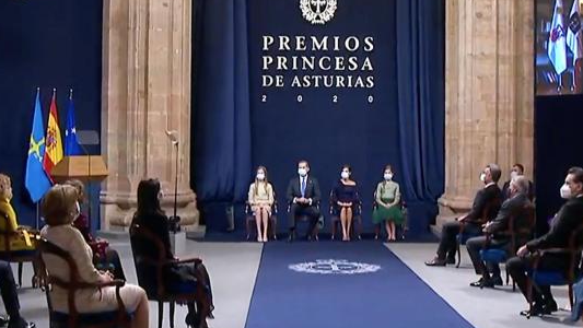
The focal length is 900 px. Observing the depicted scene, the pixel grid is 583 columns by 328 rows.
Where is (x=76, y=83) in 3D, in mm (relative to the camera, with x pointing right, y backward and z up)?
(-2903, -12175, 1084)

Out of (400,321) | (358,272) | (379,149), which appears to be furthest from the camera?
(379,149)

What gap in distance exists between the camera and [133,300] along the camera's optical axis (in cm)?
494

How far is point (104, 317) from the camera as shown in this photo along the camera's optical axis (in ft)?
15.9

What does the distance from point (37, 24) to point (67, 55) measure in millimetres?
561

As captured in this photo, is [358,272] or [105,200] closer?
[358,272]

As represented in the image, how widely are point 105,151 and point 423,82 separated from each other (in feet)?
15.6

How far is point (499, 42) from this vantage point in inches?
489

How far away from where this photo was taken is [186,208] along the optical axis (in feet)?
41.7

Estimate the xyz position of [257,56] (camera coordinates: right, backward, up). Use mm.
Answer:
(-509, -13505, 1618)

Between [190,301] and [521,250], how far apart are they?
8.09 feet

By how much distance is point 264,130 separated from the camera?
534 inches

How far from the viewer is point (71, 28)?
1214 cm

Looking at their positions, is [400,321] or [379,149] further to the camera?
[379,149]

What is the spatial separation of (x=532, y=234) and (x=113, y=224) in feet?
20.0

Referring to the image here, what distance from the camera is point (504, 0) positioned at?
12377 mm

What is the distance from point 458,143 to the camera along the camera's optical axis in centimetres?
1271

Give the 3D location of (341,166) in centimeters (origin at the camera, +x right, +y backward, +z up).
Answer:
(76, -1360, -4)

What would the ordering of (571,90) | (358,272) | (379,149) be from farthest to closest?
(379,149), (571,90), (358,272)

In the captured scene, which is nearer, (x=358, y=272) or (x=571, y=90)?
(x=358, y=272)

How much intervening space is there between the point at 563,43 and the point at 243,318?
6.69 metres

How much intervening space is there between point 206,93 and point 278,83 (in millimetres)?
1126

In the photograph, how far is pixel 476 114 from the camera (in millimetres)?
12454
